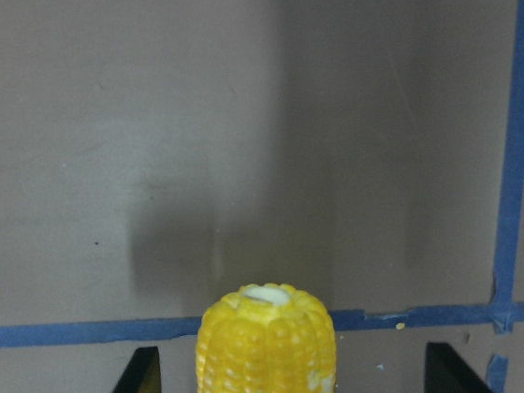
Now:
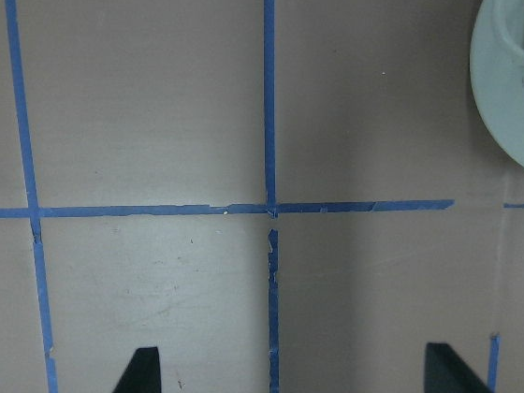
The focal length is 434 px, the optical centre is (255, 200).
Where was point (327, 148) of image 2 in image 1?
out of view
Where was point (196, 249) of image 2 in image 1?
out of view
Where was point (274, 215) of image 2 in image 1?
[503, 326]
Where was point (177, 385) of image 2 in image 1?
out of view
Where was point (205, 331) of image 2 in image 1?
out of view
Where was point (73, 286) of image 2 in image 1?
out of view
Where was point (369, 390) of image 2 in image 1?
out of view
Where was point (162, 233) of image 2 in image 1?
hidden
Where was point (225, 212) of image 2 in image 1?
[398, 325]
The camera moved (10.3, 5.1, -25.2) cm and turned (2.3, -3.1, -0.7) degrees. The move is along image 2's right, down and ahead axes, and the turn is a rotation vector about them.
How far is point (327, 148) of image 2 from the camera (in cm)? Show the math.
Match in image 1: out of view, so can't triangulate
Depth: about 42.9 cm
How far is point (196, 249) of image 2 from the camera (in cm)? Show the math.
Match in image 1: out of view, so can't triangulate
Depth: about 44.6 cm
